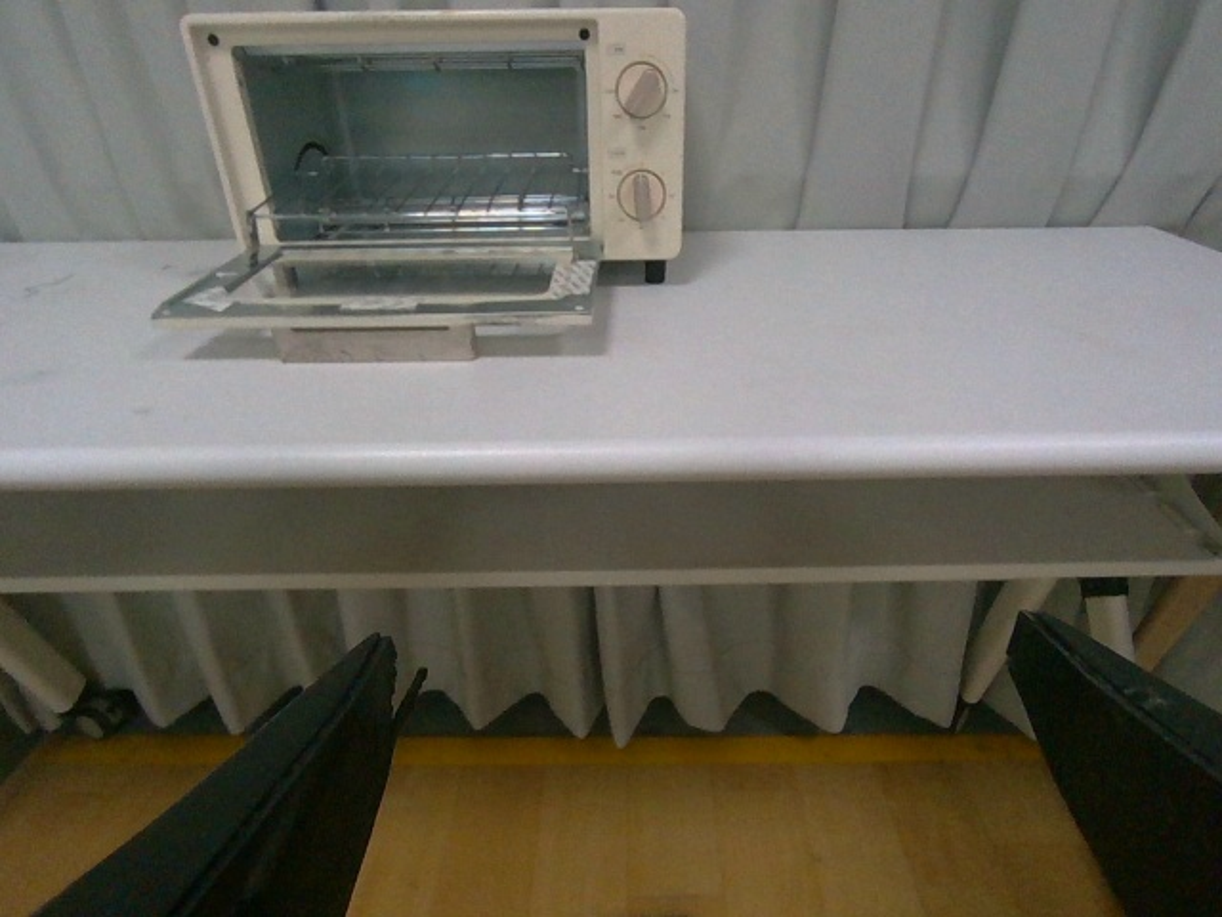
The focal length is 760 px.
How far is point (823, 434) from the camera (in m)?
0.454
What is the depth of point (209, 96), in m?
0.621
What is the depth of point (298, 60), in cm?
63.8
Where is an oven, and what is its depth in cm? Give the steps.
Pixel: (631, 134)
Edge pixels: (224, 189), (682, 182)
Apparent span = sqrt((682 - 224)^2 + (189 - 182)^2) = 458 px
True span ≈ 39.8 cm
Distance = focal length * true span / apparent span = 760 * 39.8 / 458 = 66.0 cm
